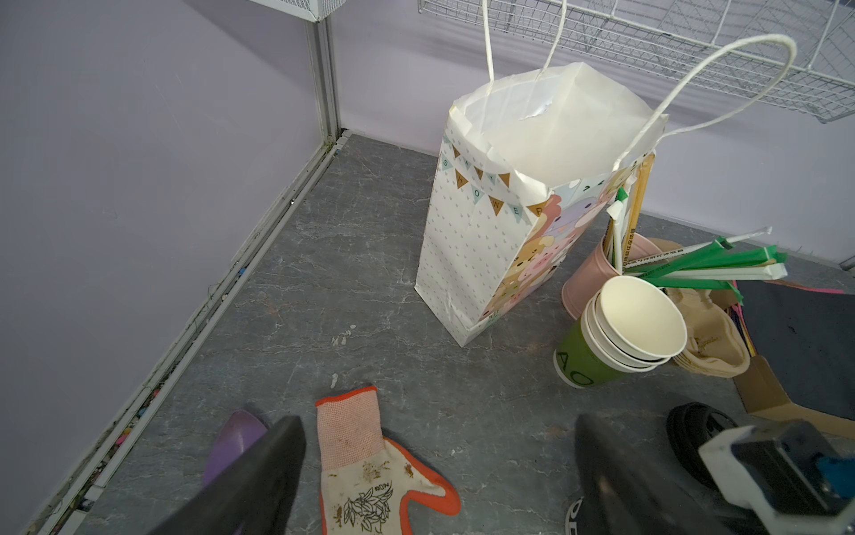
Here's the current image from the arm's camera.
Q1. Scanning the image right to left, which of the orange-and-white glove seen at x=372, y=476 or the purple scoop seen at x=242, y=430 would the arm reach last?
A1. The purple scoop.

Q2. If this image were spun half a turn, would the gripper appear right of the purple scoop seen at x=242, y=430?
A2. No.

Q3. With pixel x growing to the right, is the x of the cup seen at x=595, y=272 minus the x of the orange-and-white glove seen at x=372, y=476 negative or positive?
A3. Positive.

